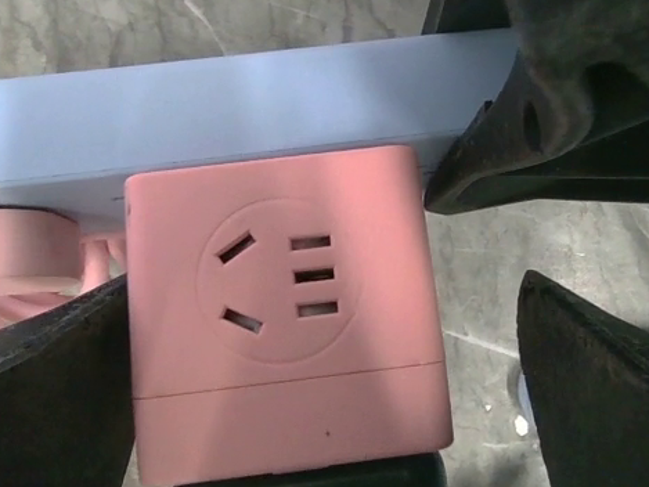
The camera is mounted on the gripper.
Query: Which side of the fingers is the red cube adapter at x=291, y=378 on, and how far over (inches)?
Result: left 0.3
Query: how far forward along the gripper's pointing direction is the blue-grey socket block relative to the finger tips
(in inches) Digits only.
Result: 0.3
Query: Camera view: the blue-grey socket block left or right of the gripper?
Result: left
